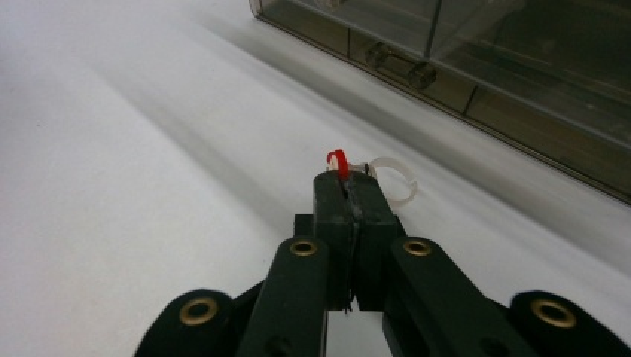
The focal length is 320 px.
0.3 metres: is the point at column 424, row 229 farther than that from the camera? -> Nope.
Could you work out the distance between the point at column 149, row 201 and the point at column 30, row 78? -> 0.14 metres.
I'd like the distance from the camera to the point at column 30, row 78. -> 0.20 metres.
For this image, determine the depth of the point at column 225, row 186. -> 0.14 metres.
